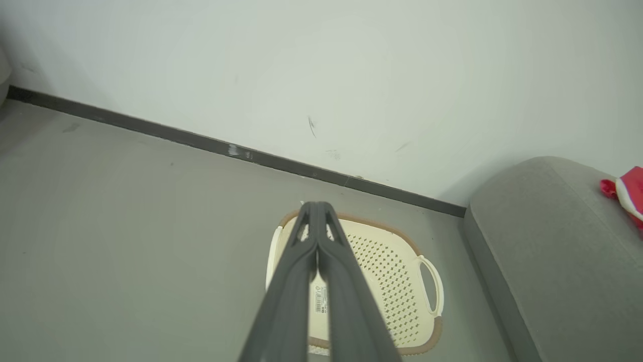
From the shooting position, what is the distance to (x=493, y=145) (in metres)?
0.647

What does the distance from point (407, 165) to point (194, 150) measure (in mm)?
610

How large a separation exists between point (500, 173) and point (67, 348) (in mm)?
945

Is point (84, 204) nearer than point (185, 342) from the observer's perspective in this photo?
No

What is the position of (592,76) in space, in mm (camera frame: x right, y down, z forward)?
(586, -214, 503)

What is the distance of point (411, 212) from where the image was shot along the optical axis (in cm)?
79.2

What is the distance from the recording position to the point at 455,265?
0.689 metres

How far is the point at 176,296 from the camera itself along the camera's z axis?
1.421 feet

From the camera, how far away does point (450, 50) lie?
49.9cm

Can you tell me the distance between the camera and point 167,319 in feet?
1.327

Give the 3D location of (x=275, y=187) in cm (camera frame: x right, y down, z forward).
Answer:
(-13.0, 3.5, 69.4)

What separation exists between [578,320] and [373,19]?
0.651 m

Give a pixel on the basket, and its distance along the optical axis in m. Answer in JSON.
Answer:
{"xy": [402, 271], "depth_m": 0.500}

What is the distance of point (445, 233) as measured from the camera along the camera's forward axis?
0.771 meters

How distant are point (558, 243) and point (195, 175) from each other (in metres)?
0.815

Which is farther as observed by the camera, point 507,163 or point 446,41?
point 507,163

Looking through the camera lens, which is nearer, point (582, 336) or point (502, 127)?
point (582, 336)

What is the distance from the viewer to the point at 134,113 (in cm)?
65.1
